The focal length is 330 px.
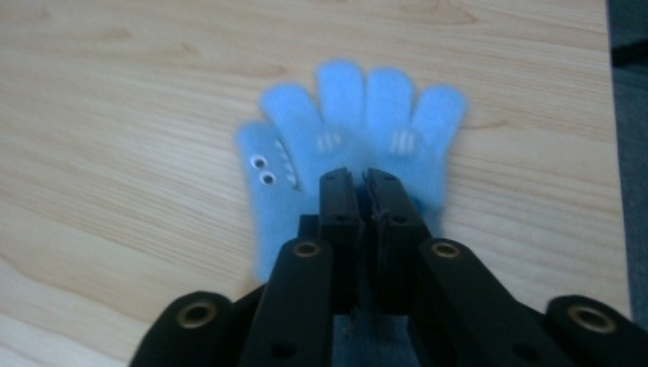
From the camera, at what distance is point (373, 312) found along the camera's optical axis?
7.9cm

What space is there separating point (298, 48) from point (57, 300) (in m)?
0.138

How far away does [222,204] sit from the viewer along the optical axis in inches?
4.80

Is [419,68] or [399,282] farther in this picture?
[419,68]

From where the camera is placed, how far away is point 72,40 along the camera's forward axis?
16.5 centimetres

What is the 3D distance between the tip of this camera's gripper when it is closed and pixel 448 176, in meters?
0.038

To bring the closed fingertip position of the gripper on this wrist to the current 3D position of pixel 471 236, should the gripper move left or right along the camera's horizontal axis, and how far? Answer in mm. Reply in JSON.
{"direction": "right", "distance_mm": 42}

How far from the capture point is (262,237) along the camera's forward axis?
105 millimetres

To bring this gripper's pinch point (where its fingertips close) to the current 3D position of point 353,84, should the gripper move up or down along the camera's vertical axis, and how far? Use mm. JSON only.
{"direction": "up", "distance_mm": 45}

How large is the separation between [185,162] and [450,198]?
0.100m

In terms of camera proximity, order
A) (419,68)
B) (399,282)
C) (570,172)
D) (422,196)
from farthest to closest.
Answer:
(419,68), (570,172), (422,196), (399,282)

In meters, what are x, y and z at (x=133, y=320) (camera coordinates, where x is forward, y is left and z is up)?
(0.105, 0.060, -0.044)

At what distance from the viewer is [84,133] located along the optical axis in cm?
13.8

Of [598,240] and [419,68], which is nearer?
[598,240]

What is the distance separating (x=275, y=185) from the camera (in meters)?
0.102

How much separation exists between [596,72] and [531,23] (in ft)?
0.128

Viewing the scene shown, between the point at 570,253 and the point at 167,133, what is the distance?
0.157 m

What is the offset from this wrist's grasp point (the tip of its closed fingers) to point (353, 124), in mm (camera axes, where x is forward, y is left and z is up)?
(4, -2, 27)

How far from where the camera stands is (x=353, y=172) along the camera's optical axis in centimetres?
10.2

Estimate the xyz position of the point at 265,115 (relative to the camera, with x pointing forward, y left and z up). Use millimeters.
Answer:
(138, 24, 28)

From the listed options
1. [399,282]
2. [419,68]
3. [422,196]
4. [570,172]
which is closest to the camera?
[399,282]

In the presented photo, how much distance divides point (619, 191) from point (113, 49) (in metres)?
0.226

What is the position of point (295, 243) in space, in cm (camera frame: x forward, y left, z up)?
(7.3, 0.6, -1.3)

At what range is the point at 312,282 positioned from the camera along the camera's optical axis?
0.199ft

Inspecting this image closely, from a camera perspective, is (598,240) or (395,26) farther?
(395,26)

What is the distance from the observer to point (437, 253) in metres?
0.069
